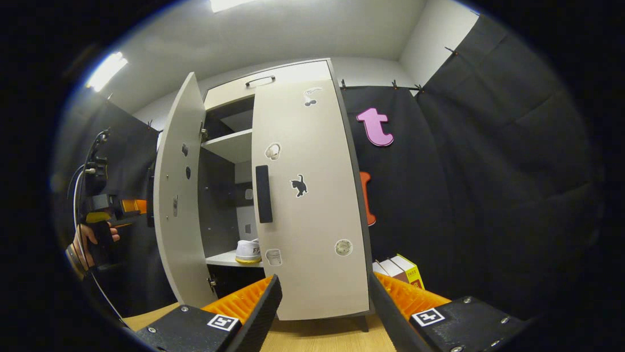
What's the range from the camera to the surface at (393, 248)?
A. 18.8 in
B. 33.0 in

B

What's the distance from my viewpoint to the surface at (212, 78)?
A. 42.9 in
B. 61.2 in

B

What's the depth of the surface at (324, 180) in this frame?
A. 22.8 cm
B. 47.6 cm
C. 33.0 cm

B

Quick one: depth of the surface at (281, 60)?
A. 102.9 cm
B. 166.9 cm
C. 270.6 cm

B

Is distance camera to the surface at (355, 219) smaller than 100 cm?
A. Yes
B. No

A

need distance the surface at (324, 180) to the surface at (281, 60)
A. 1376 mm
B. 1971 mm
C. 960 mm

B

